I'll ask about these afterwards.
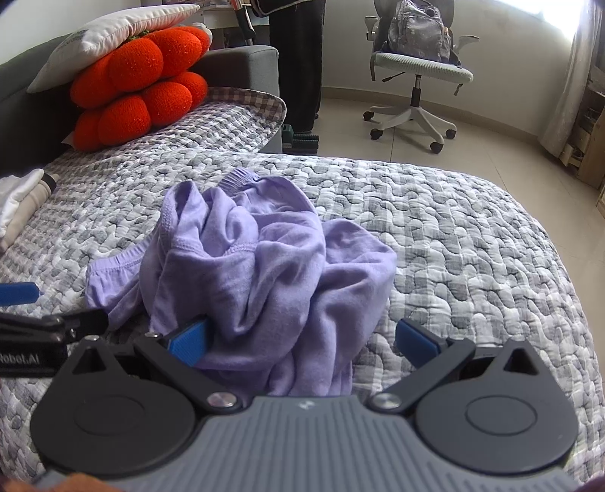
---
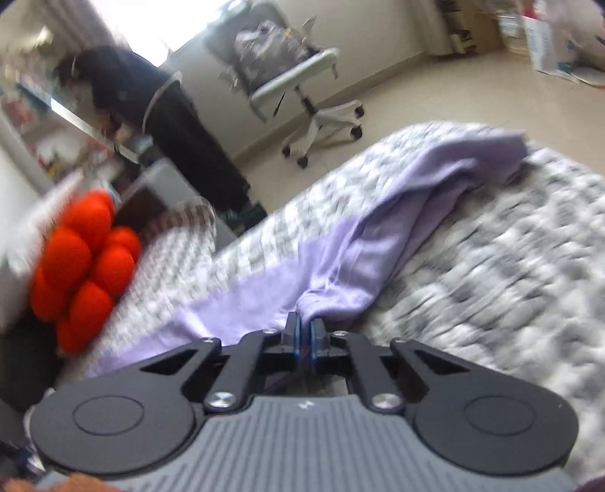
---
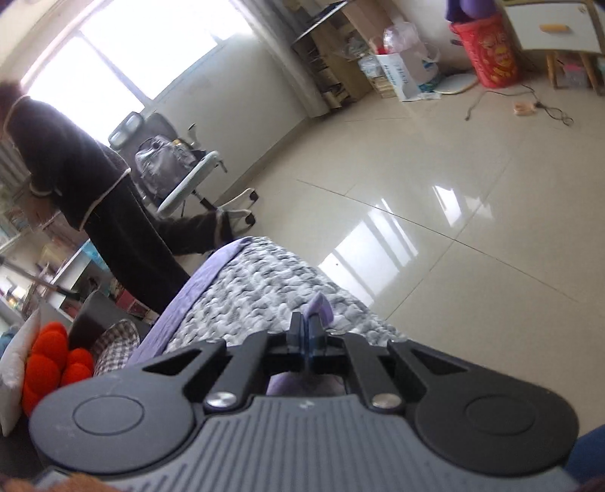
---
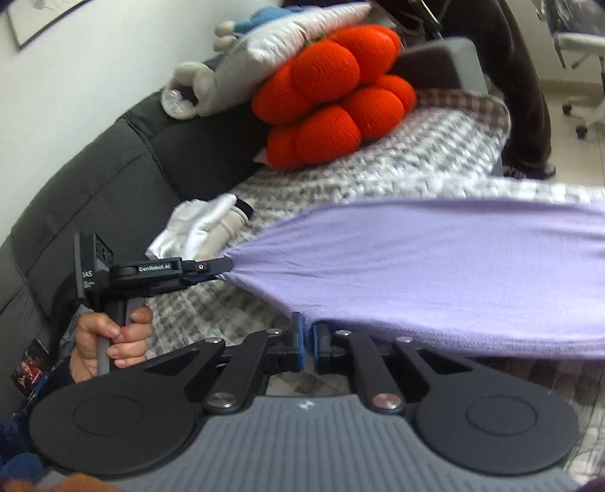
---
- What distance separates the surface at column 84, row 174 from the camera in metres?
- ~0.597 m
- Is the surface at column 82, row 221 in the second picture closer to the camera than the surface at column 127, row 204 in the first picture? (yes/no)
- no
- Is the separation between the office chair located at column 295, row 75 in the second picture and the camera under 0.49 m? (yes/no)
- no
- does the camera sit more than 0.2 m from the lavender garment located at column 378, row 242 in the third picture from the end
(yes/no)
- no
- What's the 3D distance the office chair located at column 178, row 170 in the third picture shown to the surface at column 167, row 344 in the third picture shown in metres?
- ~1.318 m
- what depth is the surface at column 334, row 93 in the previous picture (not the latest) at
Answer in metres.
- ~1.897 m
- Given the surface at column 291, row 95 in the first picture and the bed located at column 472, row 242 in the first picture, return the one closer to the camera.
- the bed located at column 472, row 242 in the first picture
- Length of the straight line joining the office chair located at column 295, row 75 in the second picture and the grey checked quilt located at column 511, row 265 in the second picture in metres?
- ~1.276 m
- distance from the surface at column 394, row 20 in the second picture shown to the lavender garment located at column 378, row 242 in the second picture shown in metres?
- ~2.227 m
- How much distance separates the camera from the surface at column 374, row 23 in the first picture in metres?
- ~1.054 m
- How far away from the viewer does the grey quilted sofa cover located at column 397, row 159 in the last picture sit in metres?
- ~0.416 m
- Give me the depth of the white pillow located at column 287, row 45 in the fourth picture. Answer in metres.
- ~0.431 m
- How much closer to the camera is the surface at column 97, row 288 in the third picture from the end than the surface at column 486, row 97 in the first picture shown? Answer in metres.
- 0.995 m
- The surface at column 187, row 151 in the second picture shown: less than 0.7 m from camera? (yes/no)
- no
